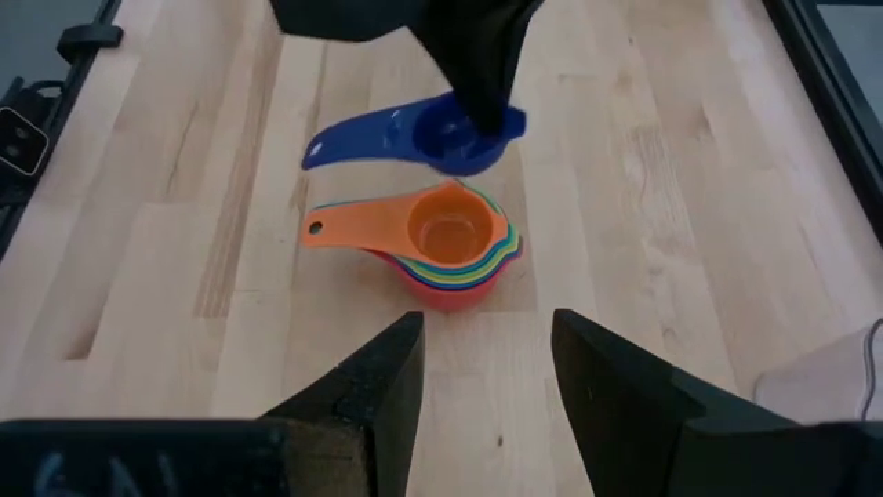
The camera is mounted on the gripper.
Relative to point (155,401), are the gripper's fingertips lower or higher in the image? Higher
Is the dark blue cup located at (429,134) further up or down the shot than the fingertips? Up
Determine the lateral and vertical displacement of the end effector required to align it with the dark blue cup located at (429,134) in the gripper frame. Left 0.018m and up 0.030m
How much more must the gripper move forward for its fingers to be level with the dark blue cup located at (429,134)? Approx. 0.149m
